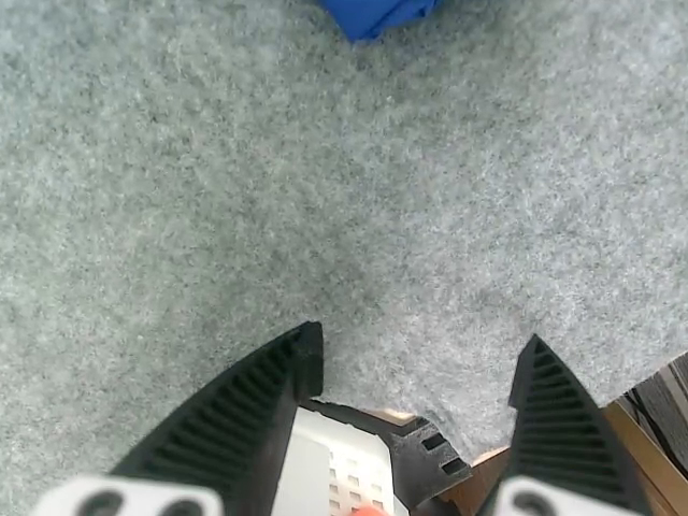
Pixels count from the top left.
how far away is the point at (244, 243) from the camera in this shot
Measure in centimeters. 18.8 centimeters.
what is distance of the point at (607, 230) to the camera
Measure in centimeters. 18.7 centimeters.
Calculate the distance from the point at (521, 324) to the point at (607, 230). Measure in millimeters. 49 millimeters.
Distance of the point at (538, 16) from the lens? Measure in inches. 6.4 inches.
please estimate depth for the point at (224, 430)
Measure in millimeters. 90 millimeters.
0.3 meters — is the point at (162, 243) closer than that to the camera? Yes.
